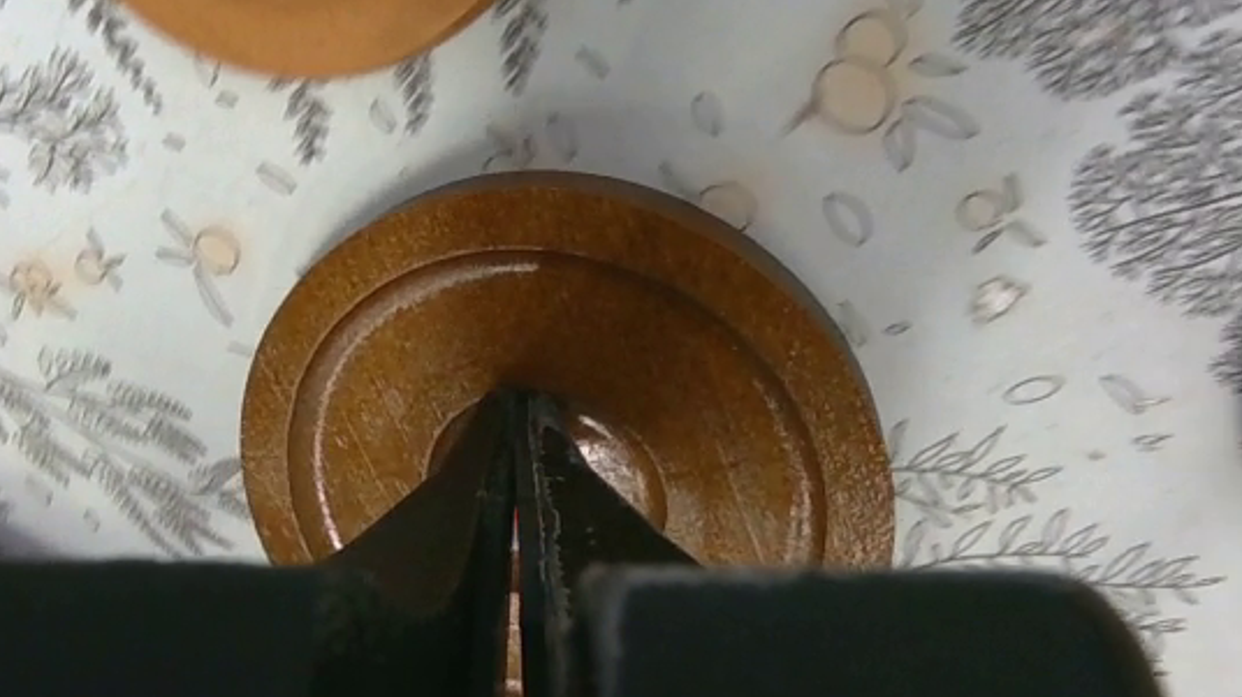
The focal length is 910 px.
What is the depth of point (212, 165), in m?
0.154
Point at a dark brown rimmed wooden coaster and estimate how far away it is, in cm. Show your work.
Position in the image: (735, 404)
Edge pixels: (254, 365), (858, 371)
Size in pixels = √((858 − 254)² + (371 − 365)²) = 604 px
Real size ≈ 9.8 cm
Distance = focal length × real size ÷ size in pixels = 910 × 9.8 ÷ 604 = 14.8 cm
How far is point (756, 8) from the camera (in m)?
0.125
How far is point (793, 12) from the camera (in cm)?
12.4
